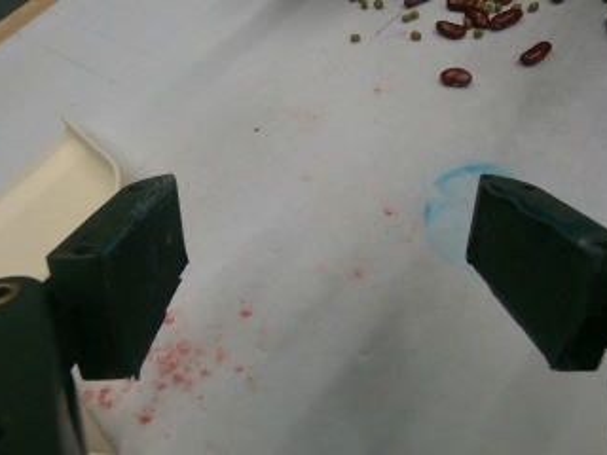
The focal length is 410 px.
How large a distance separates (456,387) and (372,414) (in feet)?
0.092

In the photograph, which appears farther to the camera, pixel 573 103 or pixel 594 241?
pixel 573 103

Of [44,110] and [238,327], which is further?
[44,110]

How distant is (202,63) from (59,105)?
0.100 metres

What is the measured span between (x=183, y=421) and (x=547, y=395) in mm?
120

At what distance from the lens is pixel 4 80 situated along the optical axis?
11.98 inches

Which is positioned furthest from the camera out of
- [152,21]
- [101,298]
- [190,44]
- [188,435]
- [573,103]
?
[152,21]

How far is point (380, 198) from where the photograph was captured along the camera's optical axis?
0.173 m

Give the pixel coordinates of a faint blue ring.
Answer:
(454, 209)

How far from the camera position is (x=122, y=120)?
0.244m

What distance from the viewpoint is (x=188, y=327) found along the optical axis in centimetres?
16.4

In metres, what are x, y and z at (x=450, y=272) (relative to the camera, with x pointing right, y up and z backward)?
(0.054, -0.016, -0.150)

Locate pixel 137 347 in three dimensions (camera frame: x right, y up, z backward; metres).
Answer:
(-0.033, -0.024, -0.082)

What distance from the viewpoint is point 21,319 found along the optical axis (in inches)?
2.52

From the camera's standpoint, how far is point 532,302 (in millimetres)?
87

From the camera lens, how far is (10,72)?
1.010ft

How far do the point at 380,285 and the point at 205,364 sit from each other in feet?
0.236

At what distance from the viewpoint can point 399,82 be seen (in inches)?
8.08
